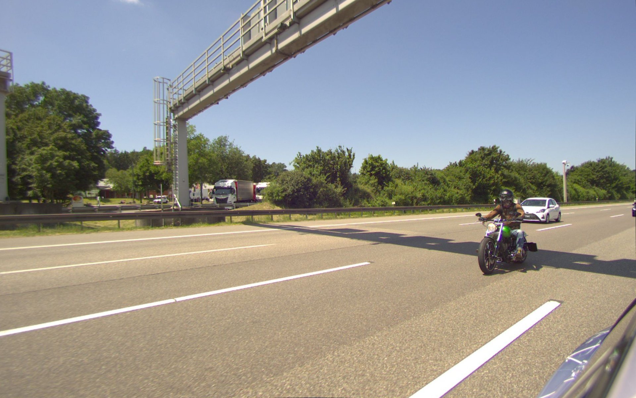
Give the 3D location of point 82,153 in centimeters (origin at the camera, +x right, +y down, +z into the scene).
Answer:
(-3277, -573, 4653)

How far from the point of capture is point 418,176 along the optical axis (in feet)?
139

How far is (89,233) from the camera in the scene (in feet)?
42.8

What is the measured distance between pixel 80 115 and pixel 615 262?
6595 cm

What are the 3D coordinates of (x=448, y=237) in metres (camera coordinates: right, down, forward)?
(4.89, 1.48, 11.98)

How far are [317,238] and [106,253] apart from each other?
20.3 feet

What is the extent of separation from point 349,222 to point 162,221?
32.9 ft

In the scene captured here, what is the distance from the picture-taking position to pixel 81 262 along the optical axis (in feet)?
23.8

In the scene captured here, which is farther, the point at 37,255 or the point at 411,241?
the point at 411,241

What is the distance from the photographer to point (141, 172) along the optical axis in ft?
183

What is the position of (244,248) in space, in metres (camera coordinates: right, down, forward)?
(-1.95, 1.44, 9.27)

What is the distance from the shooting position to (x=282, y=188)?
91.5ft

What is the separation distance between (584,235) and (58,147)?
53.8m

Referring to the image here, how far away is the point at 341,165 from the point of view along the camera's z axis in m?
31.7

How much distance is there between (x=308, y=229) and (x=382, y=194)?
22170 mm

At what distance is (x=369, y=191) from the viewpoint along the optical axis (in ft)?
114

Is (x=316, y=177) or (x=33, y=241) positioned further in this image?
(x=316, y=177)

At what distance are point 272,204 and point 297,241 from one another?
17.3m

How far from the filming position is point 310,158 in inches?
1248

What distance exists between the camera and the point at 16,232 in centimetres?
1234

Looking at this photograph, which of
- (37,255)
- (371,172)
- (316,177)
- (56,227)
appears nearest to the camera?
(37,255)

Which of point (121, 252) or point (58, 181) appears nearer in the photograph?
point (121, 252)

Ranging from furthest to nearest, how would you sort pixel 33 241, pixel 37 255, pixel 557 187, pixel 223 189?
pixel 557 187
pixel 223 189
pixel 33 241
pixel 37 255
